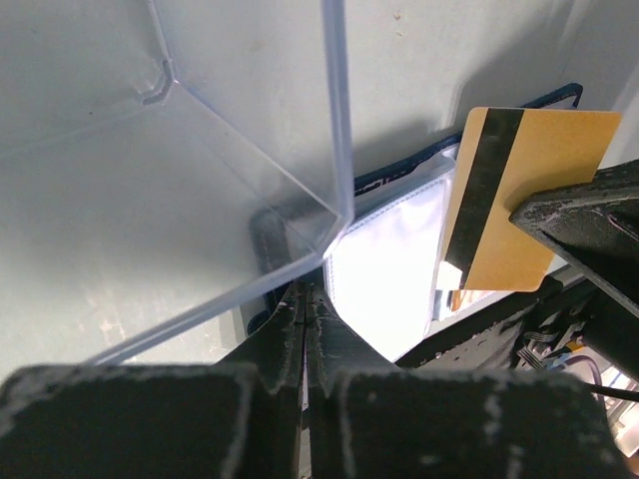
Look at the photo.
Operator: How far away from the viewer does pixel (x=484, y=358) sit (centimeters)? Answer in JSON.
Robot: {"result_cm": 30.1}
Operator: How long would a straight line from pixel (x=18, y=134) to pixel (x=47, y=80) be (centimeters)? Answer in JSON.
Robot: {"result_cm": 1.2}
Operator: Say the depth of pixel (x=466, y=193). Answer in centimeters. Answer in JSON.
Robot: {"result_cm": 16.4}
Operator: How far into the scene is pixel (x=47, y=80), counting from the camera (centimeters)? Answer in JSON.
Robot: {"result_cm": 8.0}
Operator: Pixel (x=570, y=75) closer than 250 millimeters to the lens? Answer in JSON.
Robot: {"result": true}
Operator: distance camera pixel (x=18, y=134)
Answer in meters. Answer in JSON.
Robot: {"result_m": 0.082}
